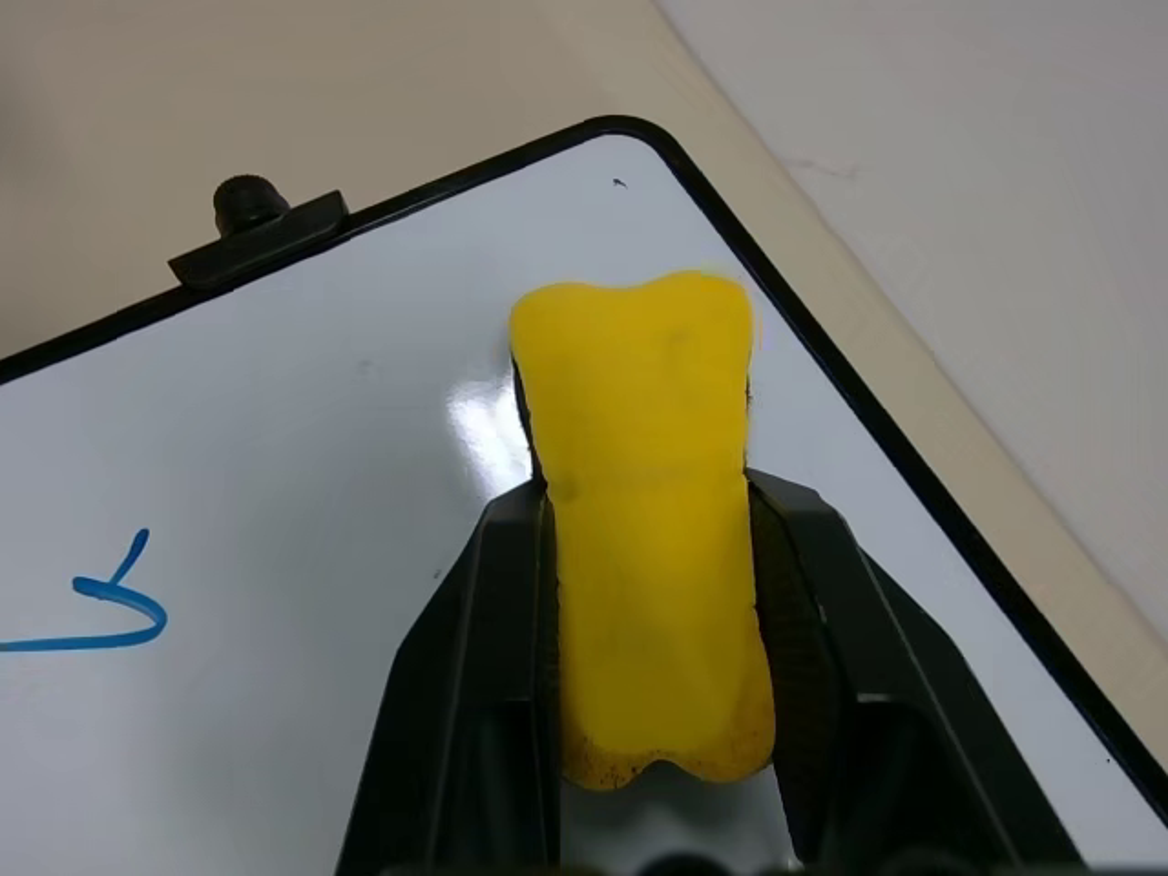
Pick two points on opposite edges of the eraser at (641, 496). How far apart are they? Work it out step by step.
Actual span ≈ 6.3 cm
Edge pixels: (628, 287), (658, 760)
Span in the image = √((658 - 628)² + (760 - 287)²) = 474 px
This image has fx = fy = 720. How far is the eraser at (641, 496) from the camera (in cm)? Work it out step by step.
Distance = focal length · actual span / span in the image = 720 · 6.3 / 474 = 9.6 cm
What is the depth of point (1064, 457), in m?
0.127
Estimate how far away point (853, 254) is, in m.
0.142
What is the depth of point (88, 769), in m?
0.103
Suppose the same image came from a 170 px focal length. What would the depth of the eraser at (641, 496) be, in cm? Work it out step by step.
Distance = focal length · actual span / span in the image = 170 · 6.3 / 474 = 2.3 cm
